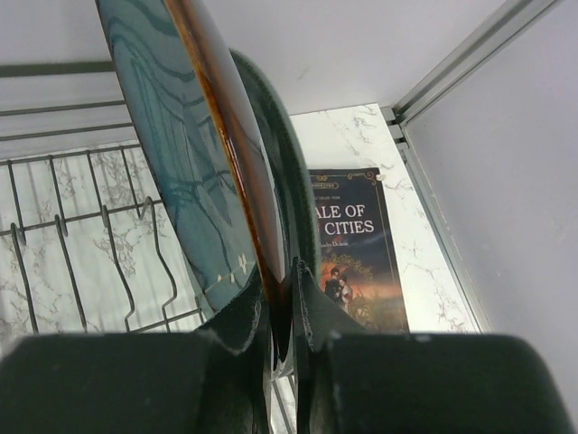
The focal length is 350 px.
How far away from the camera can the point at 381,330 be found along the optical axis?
373 millimetres

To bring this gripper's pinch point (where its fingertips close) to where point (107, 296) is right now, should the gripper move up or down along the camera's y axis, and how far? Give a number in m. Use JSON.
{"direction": "down", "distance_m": 0.050}

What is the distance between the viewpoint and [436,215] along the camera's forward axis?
1.671 ft

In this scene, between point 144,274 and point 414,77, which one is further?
point 414,77

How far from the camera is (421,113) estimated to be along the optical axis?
51.8 centimetres

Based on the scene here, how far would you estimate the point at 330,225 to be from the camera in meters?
0.390

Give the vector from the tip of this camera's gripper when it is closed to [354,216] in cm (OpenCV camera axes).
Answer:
(7.8, -2.2, 25.4)

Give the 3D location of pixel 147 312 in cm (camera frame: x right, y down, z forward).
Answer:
(-12.9, 8.7, 32.4)

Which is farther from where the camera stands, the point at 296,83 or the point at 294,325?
the point at 296,83

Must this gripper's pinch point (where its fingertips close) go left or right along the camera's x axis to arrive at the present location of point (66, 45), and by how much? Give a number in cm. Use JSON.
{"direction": "left", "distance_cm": 14.4}

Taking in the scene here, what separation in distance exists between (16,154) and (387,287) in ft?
1.271

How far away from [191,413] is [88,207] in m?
0.352

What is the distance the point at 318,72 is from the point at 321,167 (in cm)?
11.2

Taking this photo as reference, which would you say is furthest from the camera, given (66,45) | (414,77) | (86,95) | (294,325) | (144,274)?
(414,77)

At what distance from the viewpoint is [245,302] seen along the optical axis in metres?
0.097

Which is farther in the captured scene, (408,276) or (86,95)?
(408,276)

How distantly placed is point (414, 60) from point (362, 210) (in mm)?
193

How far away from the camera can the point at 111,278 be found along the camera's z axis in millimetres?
322

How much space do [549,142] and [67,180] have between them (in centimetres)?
50.1

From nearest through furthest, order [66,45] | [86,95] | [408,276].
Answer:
[66,45], [86,95], [408,276]

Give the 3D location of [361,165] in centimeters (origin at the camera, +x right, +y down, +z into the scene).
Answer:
(9.6, -6.7, 45.9)

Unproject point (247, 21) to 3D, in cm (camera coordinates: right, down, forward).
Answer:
(-3.1, -14.9, 26.7)

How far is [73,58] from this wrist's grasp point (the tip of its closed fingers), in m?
0.218

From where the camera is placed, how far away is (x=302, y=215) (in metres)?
0.154

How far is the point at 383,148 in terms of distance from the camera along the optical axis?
48.0cm

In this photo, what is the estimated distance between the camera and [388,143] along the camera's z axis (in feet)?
1.596

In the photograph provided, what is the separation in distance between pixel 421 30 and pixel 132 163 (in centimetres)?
32.8
